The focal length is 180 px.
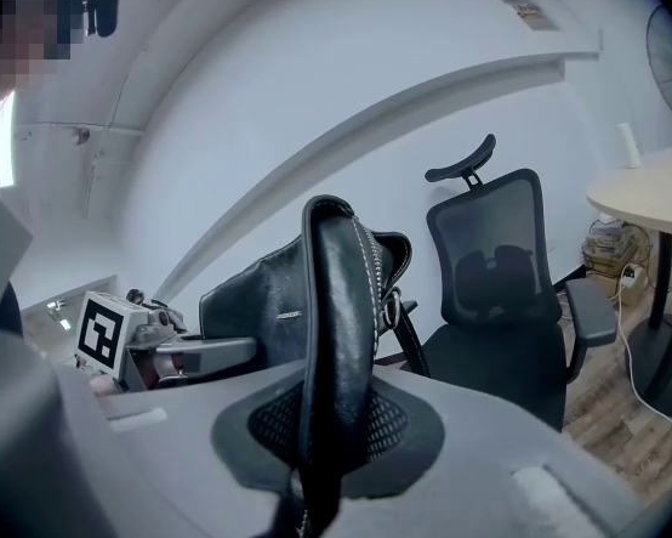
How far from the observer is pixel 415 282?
103.7 cm

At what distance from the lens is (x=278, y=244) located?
3.957 ft

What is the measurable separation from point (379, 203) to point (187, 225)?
1490 millimetres

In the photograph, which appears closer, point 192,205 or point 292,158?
point 292,158

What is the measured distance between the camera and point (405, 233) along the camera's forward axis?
98.9cm

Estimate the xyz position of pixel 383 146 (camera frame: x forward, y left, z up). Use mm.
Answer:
(901, -268, 687)

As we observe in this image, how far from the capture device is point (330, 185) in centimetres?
102.8

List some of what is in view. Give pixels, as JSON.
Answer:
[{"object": "bag", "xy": [272, 311]}, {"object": "chair", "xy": [511, 306]}]

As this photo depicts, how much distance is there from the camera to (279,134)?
2.906 feet

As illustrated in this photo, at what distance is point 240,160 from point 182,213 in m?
0.76

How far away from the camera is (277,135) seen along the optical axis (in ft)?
2.92

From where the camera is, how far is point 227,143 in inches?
38.81

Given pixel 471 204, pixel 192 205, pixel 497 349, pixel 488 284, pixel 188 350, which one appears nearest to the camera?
pixel 188 350

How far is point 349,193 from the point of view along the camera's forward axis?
1014mm

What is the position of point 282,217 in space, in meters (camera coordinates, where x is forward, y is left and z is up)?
(1.154, 0.354, 0.336)

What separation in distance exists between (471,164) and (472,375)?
2.604 ft

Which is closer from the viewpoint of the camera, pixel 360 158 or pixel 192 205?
pixel 360 158

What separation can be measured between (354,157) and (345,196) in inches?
9.18
